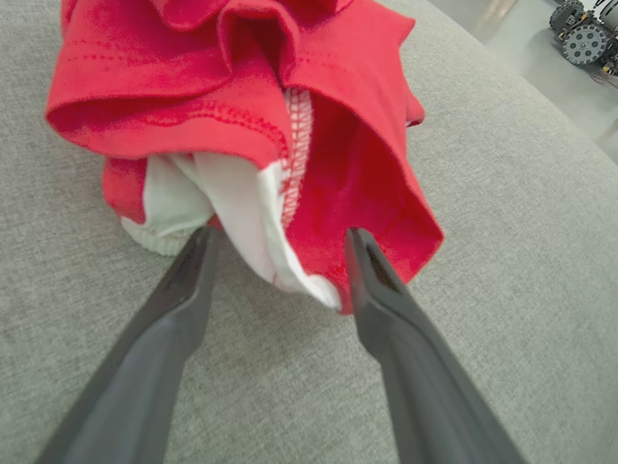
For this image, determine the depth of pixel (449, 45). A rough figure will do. ~0.39 metres.
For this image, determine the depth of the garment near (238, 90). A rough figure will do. ~0.09 metres.
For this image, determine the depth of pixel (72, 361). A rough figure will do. ~0.10 metres.
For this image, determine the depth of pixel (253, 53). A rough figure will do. ~0.10 metres.
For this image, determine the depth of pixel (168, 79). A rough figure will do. ~0.09 metres.
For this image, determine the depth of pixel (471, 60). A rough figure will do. ~0.39 metres.
